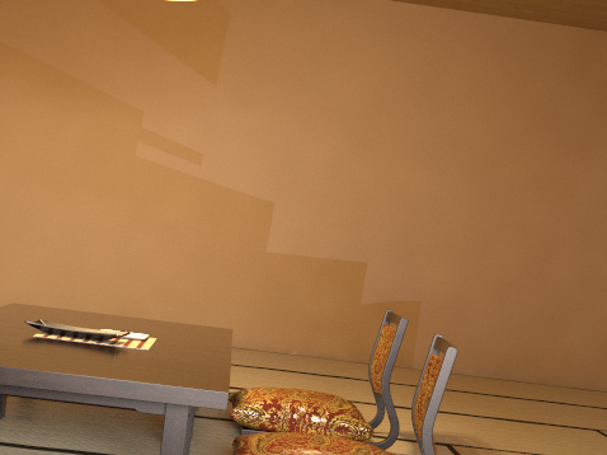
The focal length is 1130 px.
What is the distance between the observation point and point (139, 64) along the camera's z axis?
7690 mm

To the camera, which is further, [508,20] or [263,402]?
[508,20]

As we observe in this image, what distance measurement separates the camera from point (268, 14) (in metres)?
7.74

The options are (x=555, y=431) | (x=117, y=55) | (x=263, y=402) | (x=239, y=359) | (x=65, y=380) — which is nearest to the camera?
(x=65, y=380)

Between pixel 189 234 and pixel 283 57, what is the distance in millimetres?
1368

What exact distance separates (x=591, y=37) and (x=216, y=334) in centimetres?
429

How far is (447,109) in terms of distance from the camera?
25.6ft

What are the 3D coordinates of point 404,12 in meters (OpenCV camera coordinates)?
(0.70, -1.48, 7.79)

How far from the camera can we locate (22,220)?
25.1 ft

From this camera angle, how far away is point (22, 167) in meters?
7.64

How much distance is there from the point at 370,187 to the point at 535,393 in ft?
5.86

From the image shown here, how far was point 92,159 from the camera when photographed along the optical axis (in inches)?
302

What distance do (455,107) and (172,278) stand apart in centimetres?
228

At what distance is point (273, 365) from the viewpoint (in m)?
6.98

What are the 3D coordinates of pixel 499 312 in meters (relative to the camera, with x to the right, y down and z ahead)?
(1.37, 0.59, 7.83)

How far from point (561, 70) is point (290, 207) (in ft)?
6.97

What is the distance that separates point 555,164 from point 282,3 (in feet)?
7.20

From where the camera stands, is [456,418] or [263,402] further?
[456,418]

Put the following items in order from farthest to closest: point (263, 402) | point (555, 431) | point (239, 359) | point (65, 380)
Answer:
point (239, 359) → point (555, 431) → point (263, 402) → point (65, 380)

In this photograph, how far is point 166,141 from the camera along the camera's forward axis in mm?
7696

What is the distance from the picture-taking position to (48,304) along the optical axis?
25.1 ft

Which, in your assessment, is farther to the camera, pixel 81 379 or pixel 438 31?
pixel 438 31

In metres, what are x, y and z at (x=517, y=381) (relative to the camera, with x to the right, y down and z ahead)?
(1.49, 1.08, 7.79)
